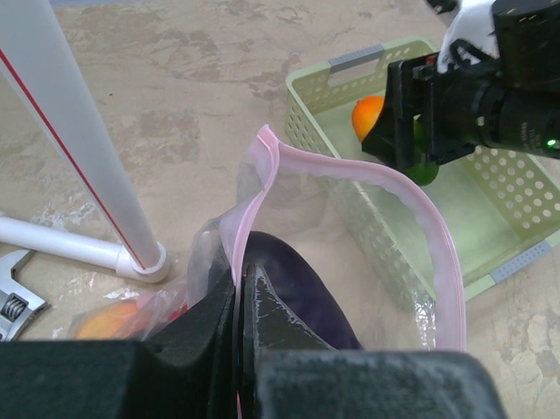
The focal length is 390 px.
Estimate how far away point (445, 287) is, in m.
0.202
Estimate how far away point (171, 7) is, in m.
0.582
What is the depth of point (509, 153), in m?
0.450
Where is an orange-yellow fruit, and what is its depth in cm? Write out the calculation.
Pixel: (367, 111)
Endpoints: (355, 132), (375, 96)
Apparent span = √((375 - 355)² + (132 - 96)²) = 41 px
True span ≈ 4.7 cm
Distance from the camera = focal length × true span / apparent span = 390 × 4.7 / 41 = 44.7 cm
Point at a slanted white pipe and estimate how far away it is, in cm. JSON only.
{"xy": [5, 11], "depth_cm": 11.3}
